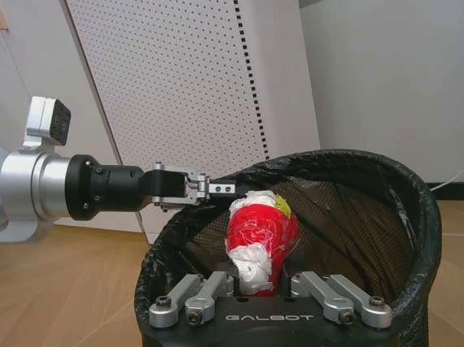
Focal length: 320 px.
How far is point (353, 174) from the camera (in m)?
0.293
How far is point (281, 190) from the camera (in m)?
0.336
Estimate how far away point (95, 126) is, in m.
1.026
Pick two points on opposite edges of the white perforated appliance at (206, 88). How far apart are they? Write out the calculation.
Actual size ≈ 60.3 cm
Edge pixels: (96, 88), (310, 88)
Size in pixels = 310 − 96 = 214 px
